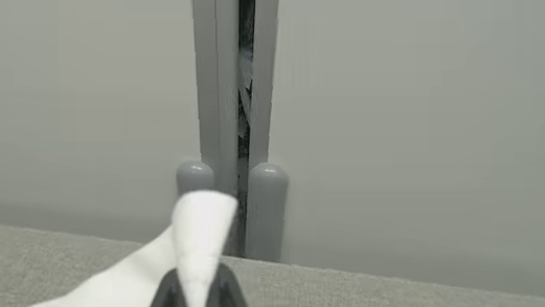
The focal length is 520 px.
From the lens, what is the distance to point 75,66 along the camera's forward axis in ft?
1.36

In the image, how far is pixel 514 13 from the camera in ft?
1.24

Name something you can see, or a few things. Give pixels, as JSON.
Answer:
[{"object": "grey post", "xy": [226, 26]}]

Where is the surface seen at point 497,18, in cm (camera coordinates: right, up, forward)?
(14.9, 9.0, 38.0)

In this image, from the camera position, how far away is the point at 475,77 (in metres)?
0.40

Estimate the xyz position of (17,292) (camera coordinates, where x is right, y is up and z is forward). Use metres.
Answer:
(-0.124, -0.068, 0.234)

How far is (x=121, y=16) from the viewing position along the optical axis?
393 millimetres

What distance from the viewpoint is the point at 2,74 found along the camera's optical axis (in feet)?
1.38

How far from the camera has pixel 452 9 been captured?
1.245 ft

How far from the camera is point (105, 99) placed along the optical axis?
17.02 inches

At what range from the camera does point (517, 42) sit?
0.39m
